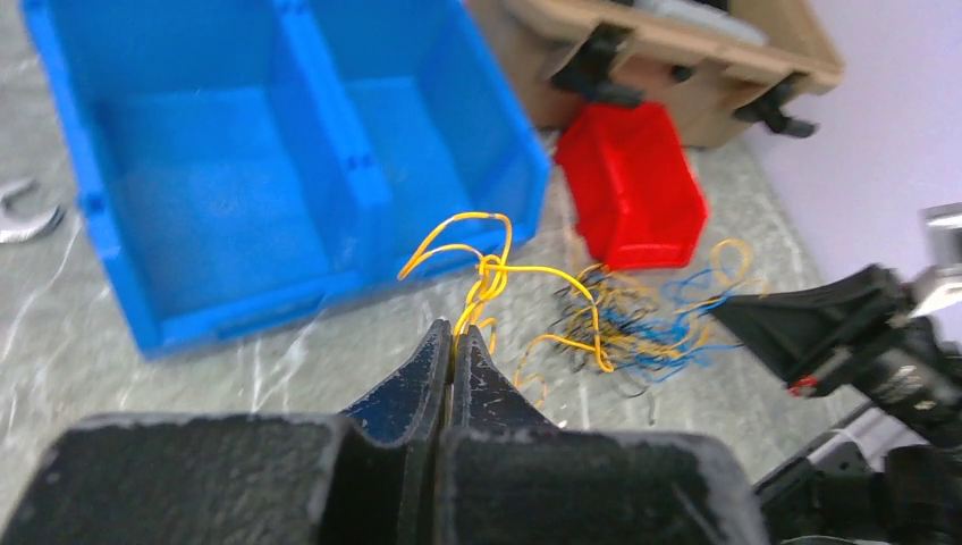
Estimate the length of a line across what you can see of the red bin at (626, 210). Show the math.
Real size ~ 12.9 cm
Opposite edges: (575, 204), (688, 170)
Size in the image = sqrt((688 - 575)**2 + (204 - 170)**2) = 118 px
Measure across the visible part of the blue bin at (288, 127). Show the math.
Real size ~ 30.4 cm
Opposite edges: (78, 184), (493, 64)
Size in the image = sqrt((493 - 78)**2 + (184 - 64)**2) = 432 px
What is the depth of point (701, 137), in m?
0.655
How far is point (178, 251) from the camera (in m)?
0.359
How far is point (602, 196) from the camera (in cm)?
49.6
